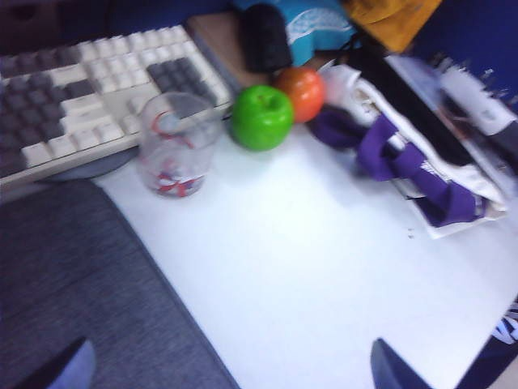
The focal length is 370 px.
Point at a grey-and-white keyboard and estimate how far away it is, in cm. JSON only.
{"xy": [73, 100], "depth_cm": 38.0}
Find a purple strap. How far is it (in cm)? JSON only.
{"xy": [448, 203], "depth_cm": 48.2}
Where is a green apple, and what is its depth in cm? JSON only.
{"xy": [263, 109], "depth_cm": 43.9}
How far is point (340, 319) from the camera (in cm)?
39.4
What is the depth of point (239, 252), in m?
0.399
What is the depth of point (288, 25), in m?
0.552
